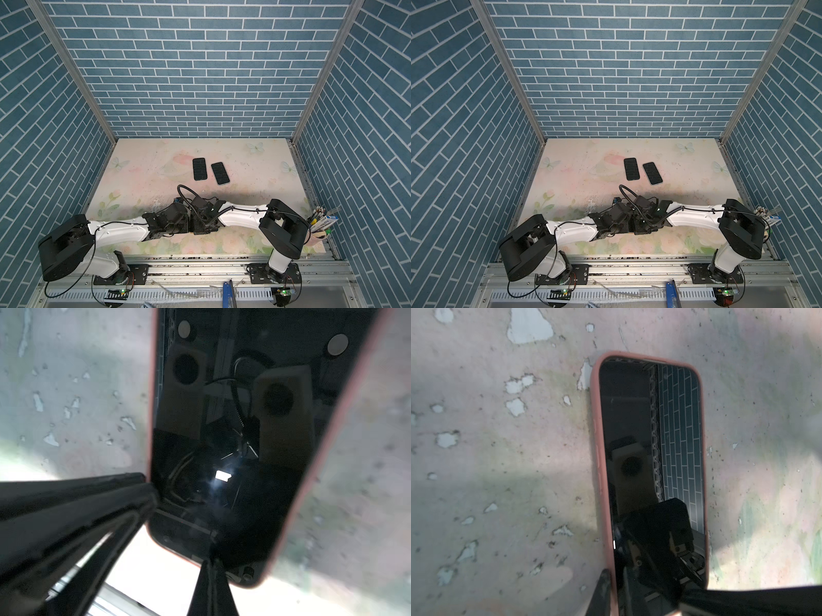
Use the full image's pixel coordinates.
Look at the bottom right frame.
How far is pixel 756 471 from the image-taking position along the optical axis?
0.160 metres

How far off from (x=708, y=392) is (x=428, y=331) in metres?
0.158

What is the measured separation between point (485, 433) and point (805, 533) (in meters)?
0.320

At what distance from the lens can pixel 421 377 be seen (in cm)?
7.1

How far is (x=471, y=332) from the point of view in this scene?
0.079 meters

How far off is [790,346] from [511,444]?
0.880ft

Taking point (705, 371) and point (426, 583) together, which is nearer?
point (426, 583)

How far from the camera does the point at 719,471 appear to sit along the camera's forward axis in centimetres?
14.0

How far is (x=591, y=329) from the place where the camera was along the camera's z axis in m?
0.101

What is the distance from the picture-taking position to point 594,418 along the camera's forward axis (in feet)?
0.321

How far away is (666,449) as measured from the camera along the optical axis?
117mm

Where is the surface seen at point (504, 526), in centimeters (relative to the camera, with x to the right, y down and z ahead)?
(-5.3, 2.8, 7.9)

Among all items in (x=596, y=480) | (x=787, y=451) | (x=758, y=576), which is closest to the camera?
(x=596, y=480)

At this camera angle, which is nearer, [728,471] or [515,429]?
[515,429]

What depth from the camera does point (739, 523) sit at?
14.9 cm

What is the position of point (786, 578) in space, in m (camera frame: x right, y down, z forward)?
(0.187, 0.119, 0.181)

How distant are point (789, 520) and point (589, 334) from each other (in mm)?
252
